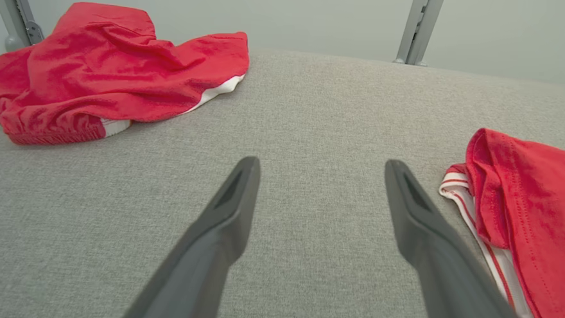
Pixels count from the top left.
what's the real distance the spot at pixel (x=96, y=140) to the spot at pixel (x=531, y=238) Approx. 358mm.
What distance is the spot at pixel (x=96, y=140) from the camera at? Approx. 287mm.
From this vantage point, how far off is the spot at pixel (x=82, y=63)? Approx. 303mm.
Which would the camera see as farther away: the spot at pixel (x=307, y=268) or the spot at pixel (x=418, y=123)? The spot at pixel (x=418, y=123).
